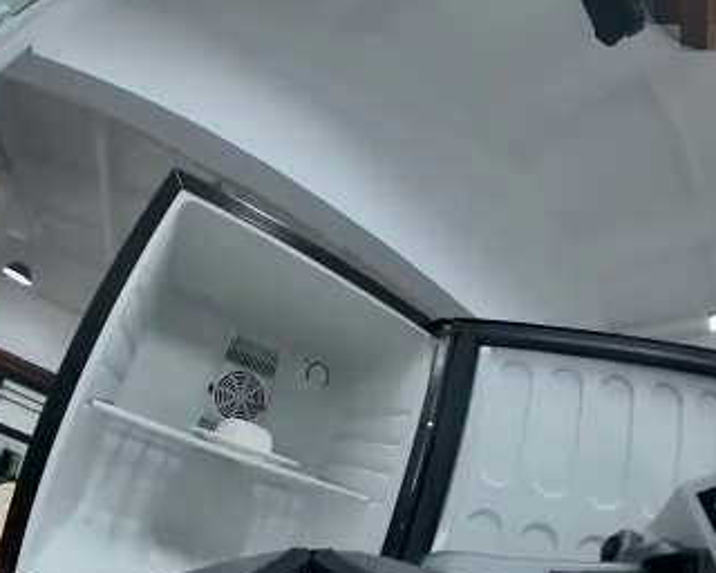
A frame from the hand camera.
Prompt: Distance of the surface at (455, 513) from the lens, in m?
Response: 0.314 metres.

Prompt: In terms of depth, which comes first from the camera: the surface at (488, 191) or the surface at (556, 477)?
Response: The surface at (556, 477).

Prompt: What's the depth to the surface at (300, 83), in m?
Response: 1.905 metres.

